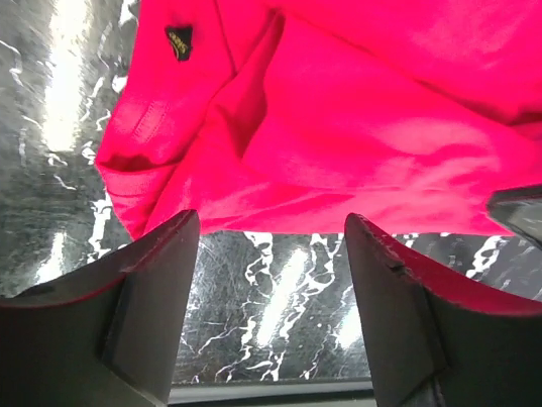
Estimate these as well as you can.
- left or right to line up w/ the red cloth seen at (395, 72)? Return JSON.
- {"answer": "right"}
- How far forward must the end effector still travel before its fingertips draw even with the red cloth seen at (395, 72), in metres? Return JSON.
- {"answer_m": 0.10}
